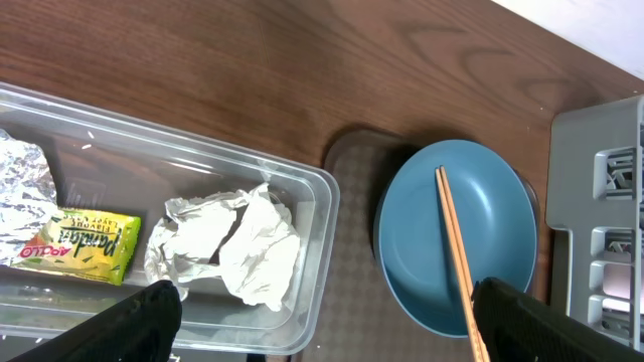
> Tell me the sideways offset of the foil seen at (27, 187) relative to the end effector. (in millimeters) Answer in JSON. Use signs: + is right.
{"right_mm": -228}
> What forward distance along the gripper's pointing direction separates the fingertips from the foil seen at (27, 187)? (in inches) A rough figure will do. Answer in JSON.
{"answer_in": 6}
